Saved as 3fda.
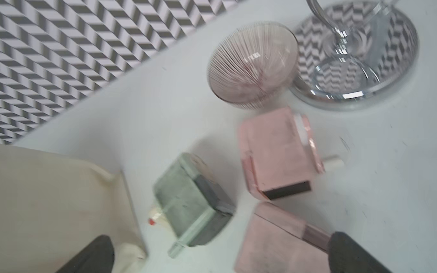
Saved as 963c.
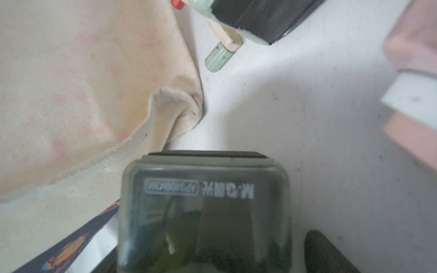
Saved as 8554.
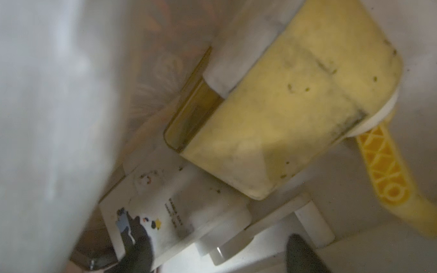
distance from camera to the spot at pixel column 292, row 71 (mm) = 83
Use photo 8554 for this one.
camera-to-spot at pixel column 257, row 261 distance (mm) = 136
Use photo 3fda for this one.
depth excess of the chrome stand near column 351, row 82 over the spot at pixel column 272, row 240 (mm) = 71
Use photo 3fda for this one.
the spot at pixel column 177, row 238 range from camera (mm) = 216
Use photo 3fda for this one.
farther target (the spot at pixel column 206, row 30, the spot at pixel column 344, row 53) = spot at pixel column 206, row 30
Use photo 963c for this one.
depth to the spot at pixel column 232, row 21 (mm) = 83
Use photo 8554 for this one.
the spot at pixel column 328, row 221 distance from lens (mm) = 123
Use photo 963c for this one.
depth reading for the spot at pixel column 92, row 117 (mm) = 116
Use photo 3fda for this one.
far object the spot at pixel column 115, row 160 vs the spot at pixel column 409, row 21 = spot at pixel column 115, row 160
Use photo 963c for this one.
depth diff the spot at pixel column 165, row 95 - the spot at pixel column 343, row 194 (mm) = 37
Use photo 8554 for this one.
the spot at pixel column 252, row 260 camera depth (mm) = 137
